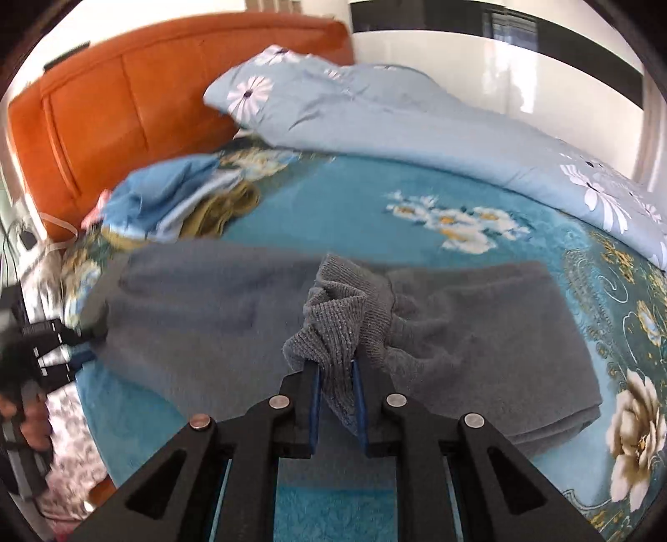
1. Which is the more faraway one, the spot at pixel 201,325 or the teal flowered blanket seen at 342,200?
the teal flowered blanket seen at 342,200
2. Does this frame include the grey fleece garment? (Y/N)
Y
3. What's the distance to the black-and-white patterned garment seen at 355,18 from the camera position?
No black-and-white patterned garment in view, so I can't say.
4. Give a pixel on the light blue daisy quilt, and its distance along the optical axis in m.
417,129, 0.500 meters
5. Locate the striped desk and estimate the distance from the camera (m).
I can't find the striped desk in this picture.
